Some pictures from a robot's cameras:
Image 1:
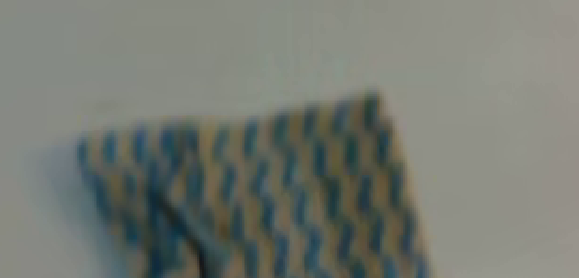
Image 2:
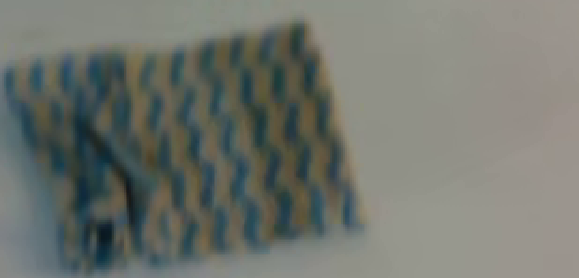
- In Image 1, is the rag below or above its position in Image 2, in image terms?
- Below.
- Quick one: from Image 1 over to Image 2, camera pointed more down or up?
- Down.
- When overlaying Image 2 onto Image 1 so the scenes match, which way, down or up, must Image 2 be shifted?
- Down.
